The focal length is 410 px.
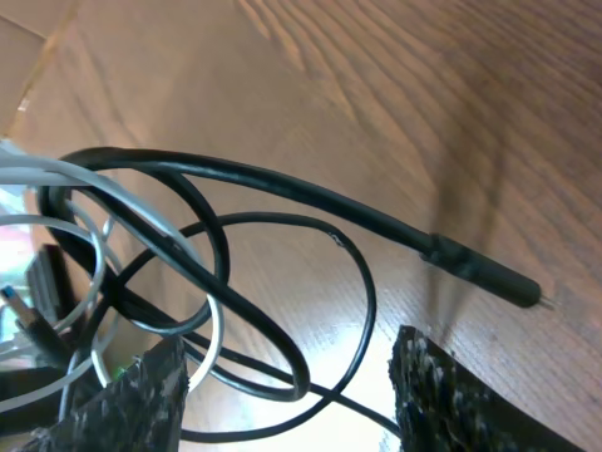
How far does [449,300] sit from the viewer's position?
0.803 ft

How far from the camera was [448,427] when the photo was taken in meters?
0.073

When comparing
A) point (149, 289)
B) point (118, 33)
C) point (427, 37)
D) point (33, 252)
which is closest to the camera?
point (427, 37)

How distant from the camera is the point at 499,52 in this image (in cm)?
25.3

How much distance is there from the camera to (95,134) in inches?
20.81

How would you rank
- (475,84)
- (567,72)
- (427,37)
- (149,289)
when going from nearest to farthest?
(567,72) < (475,84) < (427,37) < (149,289)

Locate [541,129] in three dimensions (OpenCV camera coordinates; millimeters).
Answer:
(133, -53, 234)

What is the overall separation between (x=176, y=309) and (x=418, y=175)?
0.249m

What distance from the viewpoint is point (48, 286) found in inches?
19.14

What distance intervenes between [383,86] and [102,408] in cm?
28.2

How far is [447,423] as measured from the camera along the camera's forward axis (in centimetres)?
7.4

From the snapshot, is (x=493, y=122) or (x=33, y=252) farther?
(x=33, y=252)

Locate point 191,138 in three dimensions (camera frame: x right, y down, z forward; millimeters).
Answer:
(-113, -89, 409)

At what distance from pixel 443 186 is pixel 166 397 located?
218 mm

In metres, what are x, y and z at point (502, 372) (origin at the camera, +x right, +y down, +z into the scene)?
(0.107, 0.078, 0.224)

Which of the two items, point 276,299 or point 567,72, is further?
point 276,299

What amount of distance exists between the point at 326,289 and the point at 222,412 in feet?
0.451

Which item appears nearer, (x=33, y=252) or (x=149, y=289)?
(x=149, y=289)

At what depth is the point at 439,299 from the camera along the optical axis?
0.248 m

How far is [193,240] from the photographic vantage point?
380 millimetres

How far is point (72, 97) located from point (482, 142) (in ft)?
1.928

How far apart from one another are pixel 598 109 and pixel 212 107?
30.7 centimetres

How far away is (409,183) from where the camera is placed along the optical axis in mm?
271
